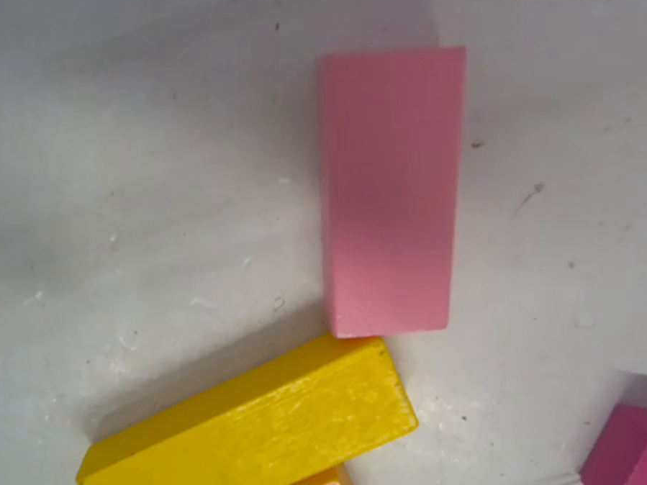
Which is at a greater distance from the camera, the yellow block at <320, 404> or the pink block at <387, 96>? Use a full sentence.
Of the yellow block at <320, 404> and the pink block at <387, 96>, the more remote from the camera is the yellow block.

Now find how far the pink block at <387, 96> is from the yellow block at <320, 404>. Use a full sentence.
The yellow block at <320, 404> and the pink block at <387, 96> sit about 7 cm from each other.

What does the pink block at <387, 96> measure across? Use a full sentence.
The breadth of the pink block at <387, 96> is about 3 cm.

Okay, and how long is the pink block at <387, 96>? Use a full sentence.
The physical length of the pink block at <387, 96> comes to roughly 6 cm.

